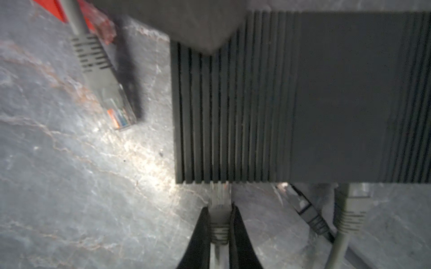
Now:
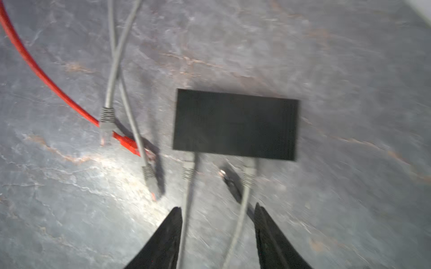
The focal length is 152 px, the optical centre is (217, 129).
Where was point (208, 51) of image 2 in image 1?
out of view
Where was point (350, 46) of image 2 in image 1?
out of view
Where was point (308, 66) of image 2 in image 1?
out of view
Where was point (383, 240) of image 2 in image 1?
out of view
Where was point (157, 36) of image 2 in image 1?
out of view
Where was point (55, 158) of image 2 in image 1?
out of view
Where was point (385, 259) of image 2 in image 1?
out of view
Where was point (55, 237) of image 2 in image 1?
out of view
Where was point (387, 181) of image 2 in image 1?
out of view
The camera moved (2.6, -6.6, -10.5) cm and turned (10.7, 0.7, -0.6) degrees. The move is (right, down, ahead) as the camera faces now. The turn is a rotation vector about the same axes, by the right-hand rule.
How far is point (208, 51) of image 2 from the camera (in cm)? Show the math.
Match in image 1: out of view, so can't triangulate
Depth by eye: about 19.8 cm
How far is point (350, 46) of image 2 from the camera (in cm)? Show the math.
Match in image 1: out of view, so can't triangulate
Depth by eye: about 19.8 cm
